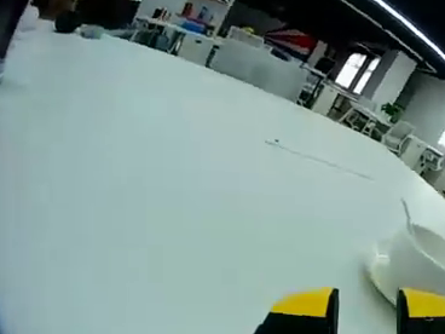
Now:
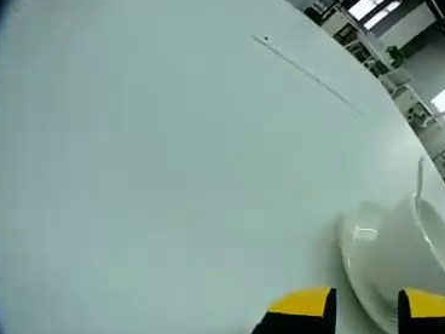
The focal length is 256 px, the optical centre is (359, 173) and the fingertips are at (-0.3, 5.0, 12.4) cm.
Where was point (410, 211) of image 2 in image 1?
[405, 233]
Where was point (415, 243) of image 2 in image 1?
[417, 258]
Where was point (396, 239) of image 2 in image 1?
[403, 258]
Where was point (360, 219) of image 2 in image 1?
[378, 251]
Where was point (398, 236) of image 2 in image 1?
[404, 255]
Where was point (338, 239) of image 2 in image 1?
[370, 269]
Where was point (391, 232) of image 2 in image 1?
[398, 254]
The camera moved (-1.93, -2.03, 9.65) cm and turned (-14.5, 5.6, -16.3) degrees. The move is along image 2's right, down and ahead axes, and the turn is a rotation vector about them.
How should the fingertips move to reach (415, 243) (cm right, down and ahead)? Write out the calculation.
In image 1: (417, 258)
Lens distortion: too large to triangulate
Depth ≈ 16.1 cm
Right of the camera ≈ 3.7 cm
Down from the camera ≈ 4.6 cm
Offset = (right, down, depth) - fingertips = (3.7, 4.6, 16.1) - (-0.3, 5.0, 12.4) = (4.0, -0.4, 3.7) cm
Between the fingers? no
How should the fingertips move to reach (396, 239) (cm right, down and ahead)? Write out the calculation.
In image 1: (403, 258)
Lens distortion: too large to triangulate
Depth ≈ 17.1 cm
Right of the camera = (x - centre x) * depth / focal length = (396 - 359) * 17.1 / 256 = 2.5 cm
Down from the camera = (y - centre y) * depth / focal length = (239 - 173) * 17.1 / 256 = 4.4 cm
Offset = (right, down, depth) - fingertips = (2.5, 4.4, 17.1) - (-0.3, 5.0, 12.4) = (2.8, -0.6, 4.7) cm
Between the fingers? no
